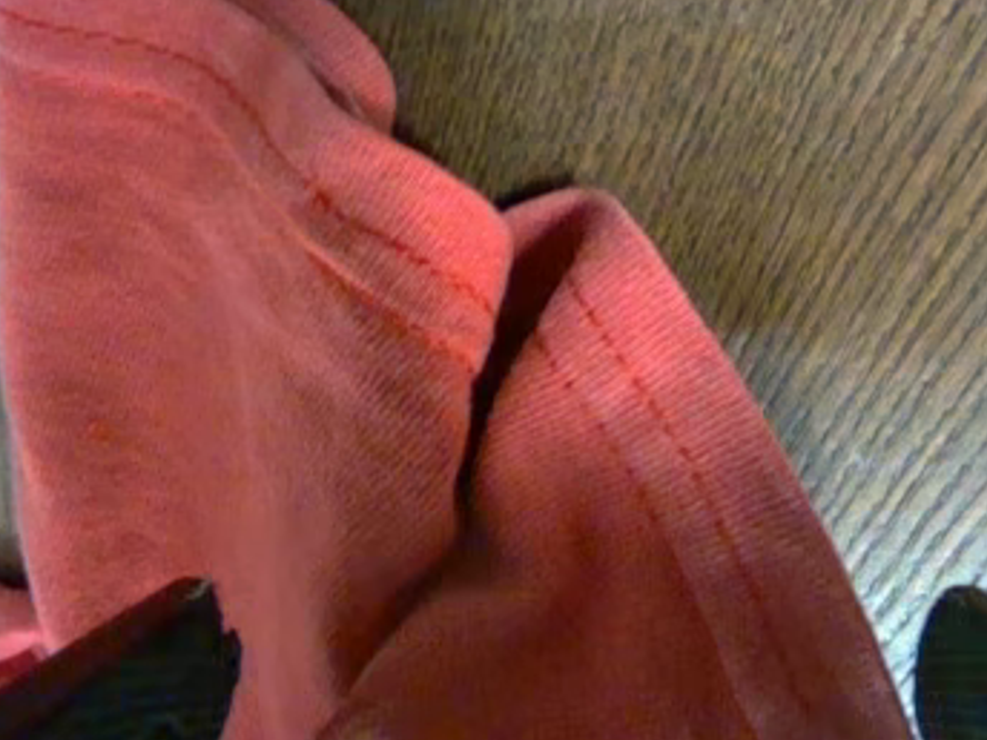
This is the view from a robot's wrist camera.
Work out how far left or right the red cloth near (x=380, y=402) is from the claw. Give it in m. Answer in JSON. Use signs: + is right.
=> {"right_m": -0.02}
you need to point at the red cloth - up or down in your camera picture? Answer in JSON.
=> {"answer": "up"}
